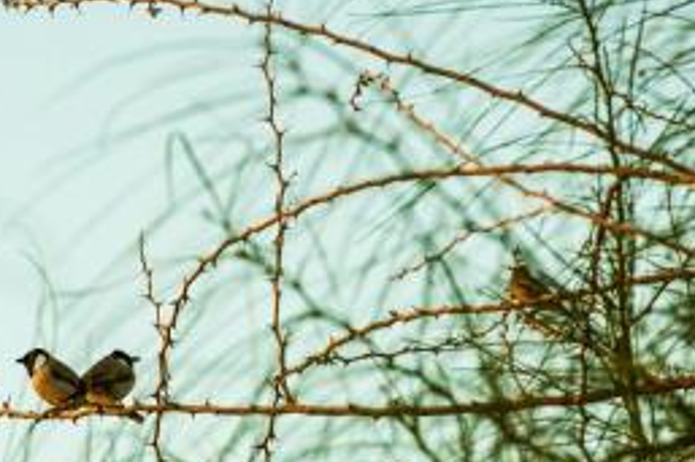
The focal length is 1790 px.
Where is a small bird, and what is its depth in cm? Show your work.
Pixel: (550, 312)
Edge pixels: (512, 274), (593, 341)
Apparent span = sqrt((593 - 512)^2 + (341 - 274)^2) = 105 px
Actual span: about 19.8 cm
Depth = focal length * actual span / apparent span = 1790 * 19.8 / 105 = 337.5 cm
